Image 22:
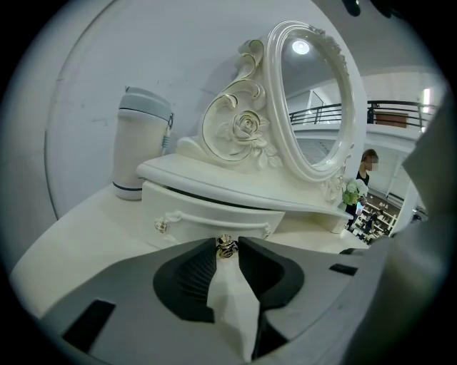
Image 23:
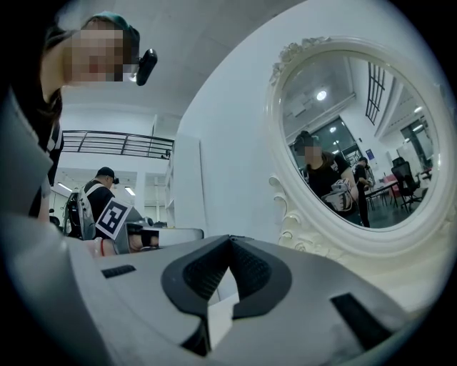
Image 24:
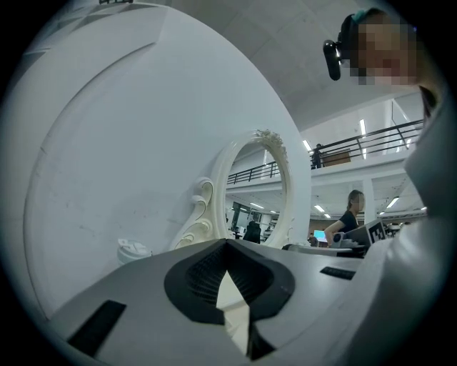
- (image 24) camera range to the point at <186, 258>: 0.067 m
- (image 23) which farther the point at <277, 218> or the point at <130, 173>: the point at <130, 173>
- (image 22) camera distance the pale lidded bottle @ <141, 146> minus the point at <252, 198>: 0.028 m
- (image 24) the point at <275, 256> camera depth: 0.066 m
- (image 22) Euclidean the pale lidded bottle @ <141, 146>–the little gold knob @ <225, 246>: 0.181 m
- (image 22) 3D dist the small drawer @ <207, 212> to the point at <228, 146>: 0.156 m
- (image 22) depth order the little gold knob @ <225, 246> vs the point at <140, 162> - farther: the point at <140, 162>
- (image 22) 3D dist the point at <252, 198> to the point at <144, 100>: 0.187 m
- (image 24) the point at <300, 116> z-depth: 3.797 m
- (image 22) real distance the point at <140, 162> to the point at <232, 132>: 0.171 m
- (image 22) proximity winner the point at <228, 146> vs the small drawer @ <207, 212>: the small drawer @ <207, 212>
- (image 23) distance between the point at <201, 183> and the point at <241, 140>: 0.549 m
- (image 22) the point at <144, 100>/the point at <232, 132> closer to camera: the point at <144, 100>
